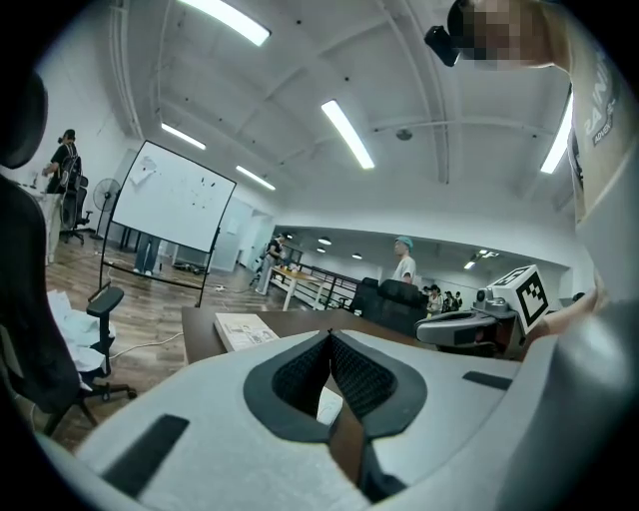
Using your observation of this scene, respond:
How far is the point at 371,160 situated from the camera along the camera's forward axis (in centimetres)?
204.6

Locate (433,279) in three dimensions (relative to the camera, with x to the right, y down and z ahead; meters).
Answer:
(3.693, 0.833, 4.428)

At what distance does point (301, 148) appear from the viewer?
3.363 metres

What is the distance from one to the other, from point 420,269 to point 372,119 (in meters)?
4.621

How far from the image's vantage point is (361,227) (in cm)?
329.4

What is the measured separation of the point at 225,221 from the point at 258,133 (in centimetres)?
271.4

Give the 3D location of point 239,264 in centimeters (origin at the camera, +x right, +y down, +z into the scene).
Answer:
(-334.0, 37.9, 547.0)

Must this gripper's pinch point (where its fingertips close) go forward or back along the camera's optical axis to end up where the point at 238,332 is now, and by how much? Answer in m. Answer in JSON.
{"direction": "forward", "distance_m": 0.298}

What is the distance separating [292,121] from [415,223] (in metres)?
3.315

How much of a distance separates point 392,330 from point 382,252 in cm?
404.4

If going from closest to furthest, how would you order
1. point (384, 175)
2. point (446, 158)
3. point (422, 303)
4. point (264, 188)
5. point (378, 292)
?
point (422, 303) < point (378, 292) < point (446, 158) < point (384, 175) < point (264, 188)

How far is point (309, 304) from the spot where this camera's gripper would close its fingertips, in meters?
3.852

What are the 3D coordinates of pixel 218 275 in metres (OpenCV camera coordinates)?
(-2.781, 0.542, 3.475)

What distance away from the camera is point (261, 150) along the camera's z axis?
12.018 feet

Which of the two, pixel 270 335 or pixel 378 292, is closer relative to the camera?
pixel 270 335

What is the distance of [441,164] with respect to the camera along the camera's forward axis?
2.022 meters

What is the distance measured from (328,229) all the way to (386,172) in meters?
2.016

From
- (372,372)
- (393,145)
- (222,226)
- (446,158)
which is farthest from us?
(222,226)

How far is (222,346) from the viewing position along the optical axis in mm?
356

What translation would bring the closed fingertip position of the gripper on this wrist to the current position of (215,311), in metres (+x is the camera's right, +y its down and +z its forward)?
(-0.461, 0.182, 0.418)

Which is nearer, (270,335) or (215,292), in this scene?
(270,335)

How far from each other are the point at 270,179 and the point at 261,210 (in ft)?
3.791

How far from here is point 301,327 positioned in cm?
69.6

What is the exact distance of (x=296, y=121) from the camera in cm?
255.0

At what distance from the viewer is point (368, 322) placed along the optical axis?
111.0 cm

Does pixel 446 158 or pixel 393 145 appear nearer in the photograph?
pixel 446 158

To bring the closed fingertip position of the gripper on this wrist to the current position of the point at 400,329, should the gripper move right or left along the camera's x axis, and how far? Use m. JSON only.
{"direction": "right", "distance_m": 0.586}
